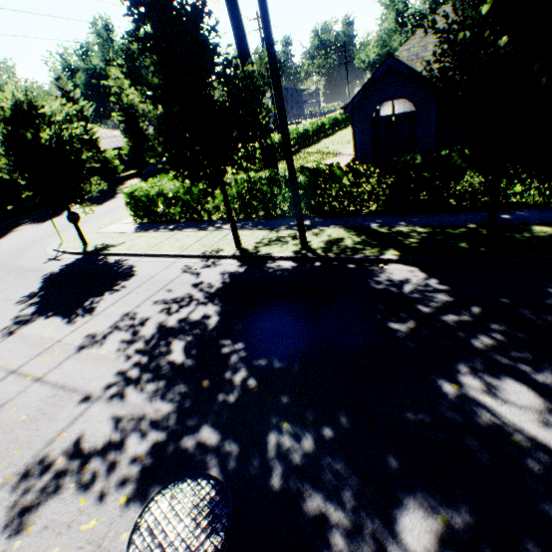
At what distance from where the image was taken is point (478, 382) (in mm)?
4435

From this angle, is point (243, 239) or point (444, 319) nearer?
point (444, 319)

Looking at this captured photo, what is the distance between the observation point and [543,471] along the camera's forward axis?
3360 millimetres

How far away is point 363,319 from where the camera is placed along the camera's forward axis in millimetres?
6144

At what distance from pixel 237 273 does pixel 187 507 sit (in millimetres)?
5894

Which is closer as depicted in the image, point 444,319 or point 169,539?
point 169,539

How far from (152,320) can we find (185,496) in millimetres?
4459

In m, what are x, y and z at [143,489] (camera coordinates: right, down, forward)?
(-1.62, 2.61, 4.12)

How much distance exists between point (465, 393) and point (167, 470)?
406 cm

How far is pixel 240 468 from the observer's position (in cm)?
408

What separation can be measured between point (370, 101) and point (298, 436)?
1785 cm

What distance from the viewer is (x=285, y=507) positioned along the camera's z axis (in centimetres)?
360

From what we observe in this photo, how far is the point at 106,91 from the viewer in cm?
7038

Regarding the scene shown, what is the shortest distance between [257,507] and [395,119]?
18.9 meters

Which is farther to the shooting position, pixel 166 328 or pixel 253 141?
pixel 253 141

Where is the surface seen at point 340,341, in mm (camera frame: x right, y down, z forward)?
(1156, 1153, 5733)

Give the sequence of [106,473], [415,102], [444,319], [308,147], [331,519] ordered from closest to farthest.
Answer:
[331,519]
[106,473]
[444,319]
[415,102]
[308,147]

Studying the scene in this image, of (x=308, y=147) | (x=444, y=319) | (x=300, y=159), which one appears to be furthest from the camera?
(x=308, y=147)

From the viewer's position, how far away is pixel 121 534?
3.73 meters

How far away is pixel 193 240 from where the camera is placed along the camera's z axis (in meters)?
12.0

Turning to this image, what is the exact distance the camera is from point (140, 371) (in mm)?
6134

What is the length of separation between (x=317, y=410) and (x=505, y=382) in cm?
261

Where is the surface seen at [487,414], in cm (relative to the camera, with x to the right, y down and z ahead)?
(266, 173, 401)
